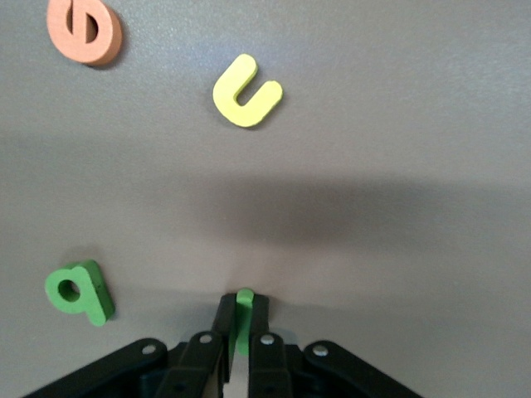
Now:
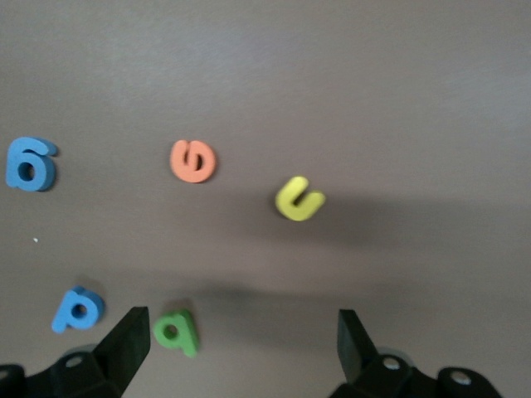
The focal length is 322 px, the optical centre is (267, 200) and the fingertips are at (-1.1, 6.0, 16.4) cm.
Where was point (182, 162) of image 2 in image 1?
[65, 28]
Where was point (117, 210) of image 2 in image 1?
out of view
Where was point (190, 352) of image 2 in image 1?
[97, 319]
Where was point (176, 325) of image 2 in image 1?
[76, 281]
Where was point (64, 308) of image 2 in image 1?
out of view
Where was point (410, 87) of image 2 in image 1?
out of view
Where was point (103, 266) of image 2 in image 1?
out of view
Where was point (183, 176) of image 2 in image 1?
[69, 51]
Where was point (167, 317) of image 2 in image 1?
[63, 270]
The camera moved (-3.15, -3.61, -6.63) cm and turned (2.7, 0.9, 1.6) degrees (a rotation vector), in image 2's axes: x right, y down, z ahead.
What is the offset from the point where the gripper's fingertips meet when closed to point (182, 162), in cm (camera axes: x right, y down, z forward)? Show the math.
Match in image 1: (65, 28)
Lens distortion: small
Corrected for the turn = (65, 28) rotated by (-2.7, -0.9, -1.6) degrees = (58, 51)
Disparity in x = 58 - 182 = -124 px
Pixels from centre = 58 - 267 = -209 px
Depth = (focal length × move right - pixels from centre × move ahead) / disparity = (322 × (-3.15) - (-209) × (-6.63)) / (-124) = (-1014.3 - 1385.67) / (-124) = -2399.97 / (-124) = 19.4 cm
Right of the camera = (x - centre x) × depth / focal length = (182 - 267) × 19.4 / 322 = -5.1 cm
Down from the camera = (y - centre y) × depth / focal length = (162 - 200) × 19.4 / 322 = -2.3 cm
Offset = (right, down, depth) - fingertips = (-5.1, -2.3, 19.4) - (-1.1, 6.0, 16.4) = (-4.0, -8.3, 3.0) cm
Between the fingers? no
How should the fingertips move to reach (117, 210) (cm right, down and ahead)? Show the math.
Match in image 1: out of view, so can't triangulate
Depth by eye ≈ 20.5 cm
Right of the camera = (x - centre x) × depth / focal length = (117 - 267) × 20.5 / 322 = -9.5 cm
Down from the camera = (y - centre y) × depth / focal length = (210 - 200) × 20.5 / 322 = 0.6 cm
Offset = (right, down, depth) - fingertips = (-9.5, 0.6, 20.5) - (-1.1, 6.0, 16.4) = (-8.4, -5.4, 4.1) cm
Between the fingers? no
